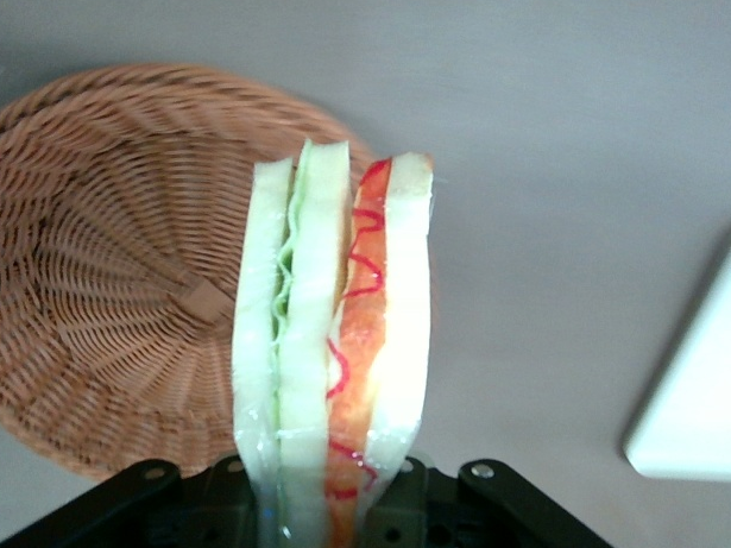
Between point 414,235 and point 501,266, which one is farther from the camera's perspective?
point 501,266

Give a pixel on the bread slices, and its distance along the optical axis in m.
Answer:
[333, 356], 0.100 m

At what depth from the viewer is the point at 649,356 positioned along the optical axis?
40.5cm

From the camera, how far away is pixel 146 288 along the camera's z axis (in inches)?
12.08

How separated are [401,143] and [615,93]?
0.482 feet

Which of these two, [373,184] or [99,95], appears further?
[99,95]

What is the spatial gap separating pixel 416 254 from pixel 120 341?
0.945 feet

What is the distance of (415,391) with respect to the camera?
100mm

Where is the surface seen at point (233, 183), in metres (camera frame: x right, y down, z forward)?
(-0.082, -0.056, 0.287)

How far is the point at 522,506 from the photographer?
0.098 metres

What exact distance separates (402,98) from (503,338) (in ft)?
0.676

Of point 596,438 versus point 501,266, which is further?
point 596,438

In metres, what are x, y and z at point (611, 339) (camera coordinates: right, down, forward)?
(0.211, 0.056, 0.392)

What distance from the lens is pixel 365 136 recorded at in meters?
0.298

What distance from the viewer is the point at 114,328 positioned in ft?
1.038

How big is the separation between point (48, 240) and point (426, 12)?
273mm

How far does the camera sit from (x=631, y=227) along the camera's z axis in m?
0.349

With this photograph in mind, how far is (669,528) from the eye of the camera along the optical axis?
51.4 centimetres
